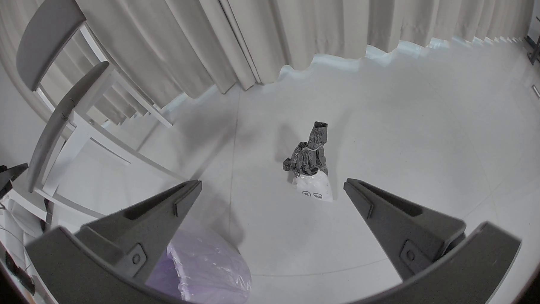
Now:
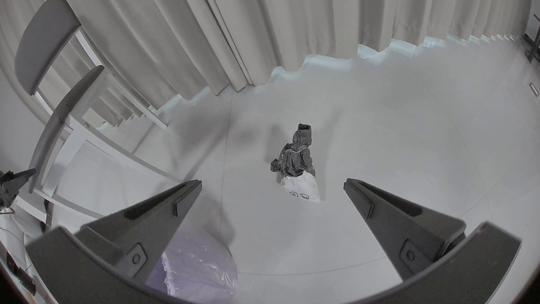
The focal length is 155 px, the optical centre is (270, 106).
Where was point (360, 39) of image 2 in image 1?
[369, 39]
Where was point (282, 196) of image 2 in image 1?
[294, 196]
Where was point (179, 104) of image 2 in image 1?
[184, 103]
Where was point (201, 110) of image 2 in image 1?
[208, 108]
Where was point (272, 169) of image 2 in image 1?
[285, 168]
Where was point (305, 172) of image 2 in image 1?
[319, 171]
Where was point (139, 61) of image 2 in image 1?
[144, 58]
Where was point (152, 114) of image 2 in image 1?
[157, 112]
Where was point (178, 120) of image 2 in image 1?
[183, 119]
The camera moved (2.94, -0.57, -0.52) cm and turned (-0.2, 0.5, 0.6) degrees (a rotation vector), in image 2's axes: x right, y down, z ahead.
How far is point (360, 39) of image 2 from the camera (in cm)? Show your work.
Match in image 1: (369, 39)
Lens distortion: too large to triangulate
Depth by eye ≈ 58.7 cm
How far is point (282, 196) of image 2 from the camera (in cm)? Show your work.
Match in image 1: (294, 196)
Lens distortion: too large to triangulate
Depth by eye ≈ 37.9 cm
